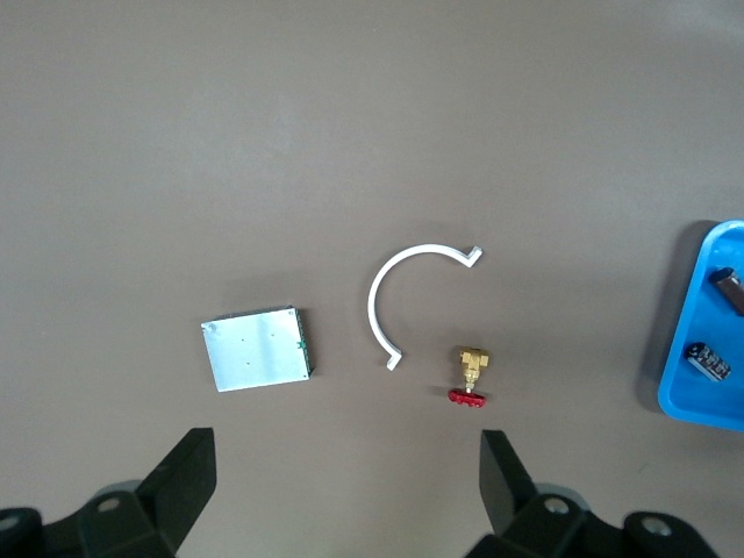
How much do the fingers need to go left or right to get in line with the white curved clip @ column 469, row 260?
=> Right: 0.13 m.
How deep is the white curved clip @ column 469, row 260 relative to the fingertips, in the gripper's pointing direction?
=> Approx. 0.42 m.
